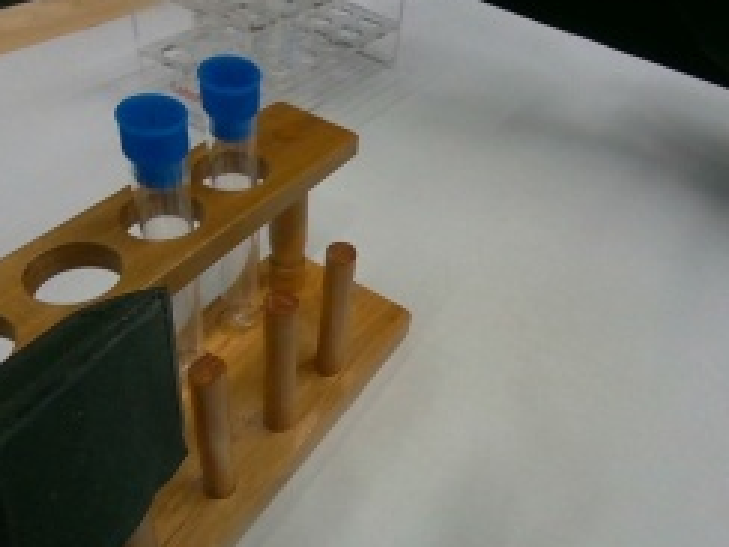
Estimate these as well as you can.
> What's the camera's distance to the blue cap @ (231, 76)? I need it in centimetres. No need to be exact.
Depth: 17 cm.
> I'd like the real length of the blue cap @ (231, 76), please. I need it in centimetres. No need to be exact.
Probably 2 cm.
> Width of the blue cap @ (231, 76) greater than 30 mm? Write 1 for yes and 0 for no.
0
